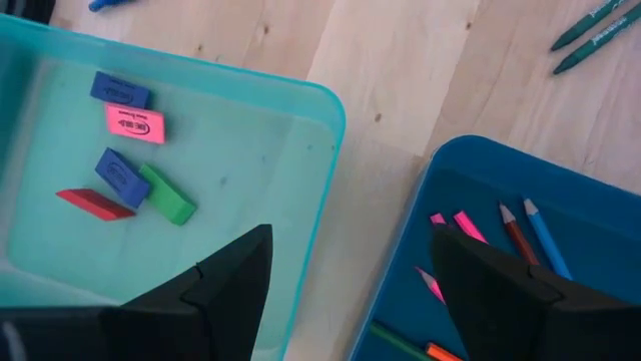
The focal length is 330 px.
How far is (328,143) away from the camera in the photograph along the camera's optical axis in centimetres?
22.6

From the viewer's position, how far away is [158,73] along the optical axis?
234mm

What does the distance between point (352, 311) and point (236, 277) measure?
6.78 inches

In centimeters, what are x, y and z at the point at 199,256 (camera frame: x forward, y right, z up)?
(23.8, -9.0, -5.3)

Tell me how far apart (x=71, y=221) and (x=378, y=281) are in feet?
0.779

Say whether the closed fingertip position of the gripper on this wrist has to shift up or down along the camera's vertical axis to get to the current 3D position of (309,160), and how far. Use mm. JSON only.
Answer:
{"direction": "up", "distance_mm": 35}

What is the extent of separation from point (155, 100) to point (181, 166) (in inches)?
2.10

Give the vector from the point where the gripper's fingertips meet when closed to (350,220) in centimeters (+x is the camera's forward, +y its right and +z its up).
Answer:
(11.5, 0.9, -0.6)

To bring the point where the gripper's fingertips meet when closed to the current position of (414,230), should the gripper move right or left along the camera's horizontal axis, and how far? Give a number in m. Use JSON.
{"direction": "right", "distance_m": 0.051}

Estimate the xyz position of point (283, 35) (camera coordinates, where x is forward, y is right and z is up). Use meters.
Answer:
(0.229, -0.028, 0.105)

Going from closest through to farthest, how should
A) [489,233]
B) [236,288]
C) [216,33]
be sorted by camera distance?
[236,288]
[489,233]
[216,33]

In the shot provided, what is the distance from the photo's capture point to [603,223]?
20.3 centimetres

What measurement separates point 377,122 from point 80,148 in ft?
0.740

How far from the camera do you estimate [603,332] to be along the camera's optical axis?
0.158 feet

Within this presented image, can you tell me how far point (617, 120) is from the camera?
0.671 ft

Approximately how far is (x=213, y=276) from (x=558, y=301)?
0.067 m

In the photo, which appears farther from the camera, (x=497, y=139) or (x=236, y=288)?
(x=497, y=139)

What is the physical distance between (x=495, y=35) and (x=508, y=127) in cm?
6.2

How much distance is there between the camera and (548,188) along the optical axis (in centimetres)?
18.6

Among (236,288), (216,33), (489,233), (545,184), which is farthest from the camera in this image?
(216,33)

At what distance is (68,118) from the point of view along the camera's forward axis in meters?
0.248

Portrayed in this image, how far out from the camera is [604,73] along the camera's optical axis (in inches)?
8.08

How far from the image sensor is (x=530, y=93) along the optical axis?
0.210 meters

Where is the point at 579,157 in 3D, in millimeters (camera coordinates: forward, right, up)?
(208, 166, 17)

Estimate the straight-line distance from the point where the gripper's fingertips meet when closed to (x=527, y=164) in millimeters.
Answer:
108

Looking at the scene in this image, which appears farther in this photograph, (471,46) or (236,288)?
(471,46)
